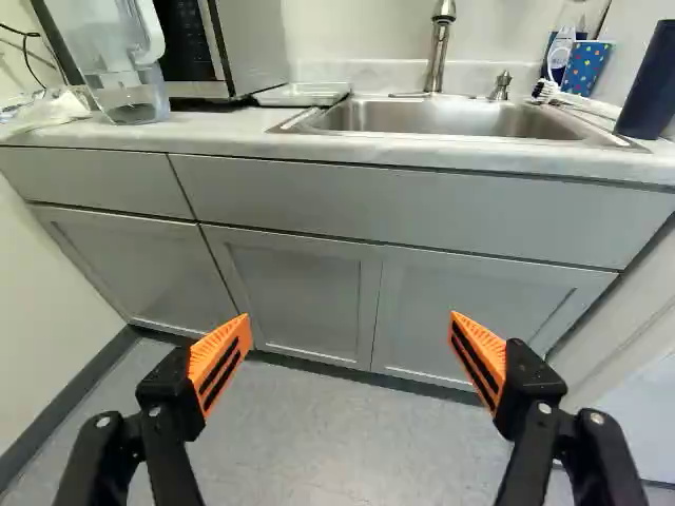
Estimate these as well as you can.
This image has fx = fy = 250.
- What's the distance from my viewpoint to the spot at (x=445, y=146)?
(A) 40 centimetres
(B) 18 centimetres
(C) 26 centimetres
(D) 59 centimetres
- A
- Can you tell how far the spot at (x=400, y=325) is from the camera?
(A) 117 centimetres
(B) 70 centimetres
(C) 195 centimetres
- B
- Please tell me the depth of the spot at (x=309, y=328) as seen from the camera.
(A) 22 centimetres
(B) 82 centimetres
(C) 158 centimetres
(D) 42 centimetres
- B
